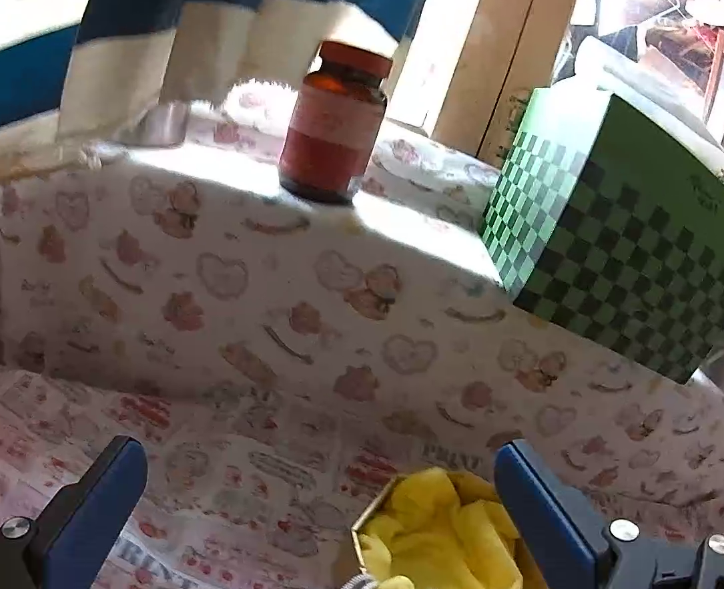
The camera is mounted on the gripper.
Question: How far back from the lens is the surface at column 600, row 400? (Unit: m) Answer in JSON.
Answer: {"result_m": 0.27}

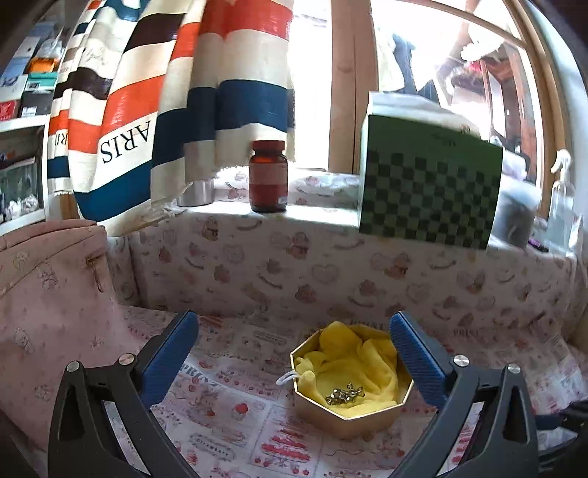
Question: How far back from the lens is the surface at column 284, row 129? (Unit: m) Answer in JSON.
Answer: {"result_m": 0.30}

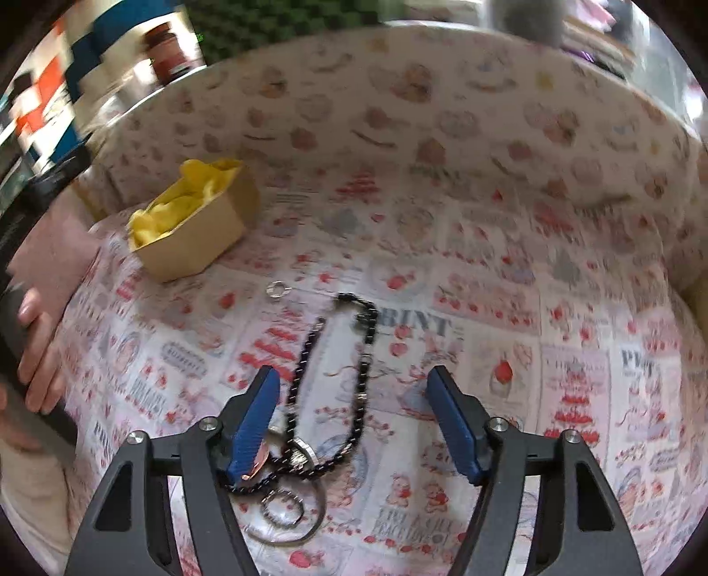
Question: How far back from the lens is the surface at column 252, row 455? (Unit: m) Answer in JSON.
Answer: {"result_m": 0.07}

